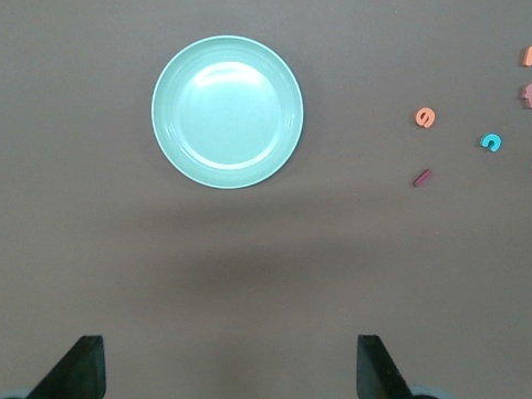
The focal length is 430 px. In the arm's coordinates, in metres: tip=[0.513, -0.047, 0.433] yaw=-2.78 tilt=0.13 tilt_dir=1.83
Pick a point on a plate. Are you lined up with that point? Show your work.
Plate: at (227, 100)
Spot straight below the gripper: (255, 160)
Offset right in the image ~ -0.035 m
Offset up in the image ~ 0.082 m
Image right, in the arm's axes = (cos(yaw), sin(yaw)) = (cos(-2.78), sin(-2.78)) = (-0.935, -0.354)
Image up, in the arm's axes = (-sin(yaw), cos(yaw)) = (0.354, -0.935)
Move = offset right * image right + offset up * image up = -0.035 * (-0.935, -0.354) + 0.082 * (0.354, -0.935) = (0.062, -0.064) m
Goal = tip + move = (0.513, -0.047) + (0.062, -0.064) = (0.575, -0.111) m
Distance to move = sqrt(0.062**2 + (-0.064)**2) = 0.089 m
Lined up (within 0.02 m)? 0.089 >= 0.02, so no
